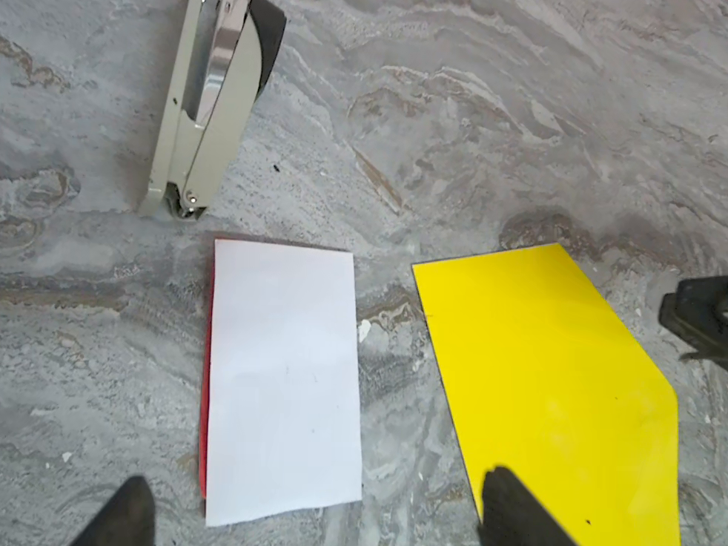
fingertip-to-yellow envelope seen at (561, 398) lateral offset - Right: 6 inches.
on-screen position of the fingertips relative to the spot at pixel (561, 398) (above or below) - Below.
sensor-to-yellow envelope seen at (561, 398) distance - 13 inches.
